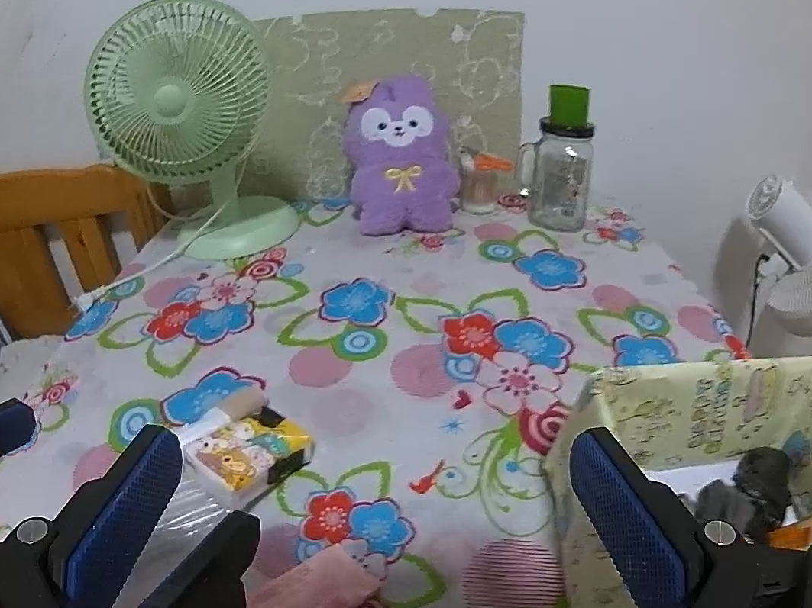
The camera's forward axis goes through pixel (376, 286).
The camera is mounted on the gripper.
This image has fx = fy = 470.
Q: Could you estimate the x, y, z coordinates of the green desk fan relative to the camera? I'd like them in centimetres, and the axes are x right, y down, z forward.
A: (-19.9, -22.8, 41.5)
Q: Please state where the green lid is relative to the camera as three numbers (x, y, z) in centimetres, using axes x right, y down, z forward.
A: (23.6, -24.2, 50.7)
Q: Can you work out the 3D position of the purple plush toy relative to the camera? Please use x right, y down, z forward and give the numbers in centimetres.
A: (2.9, -20.2, 57.2)
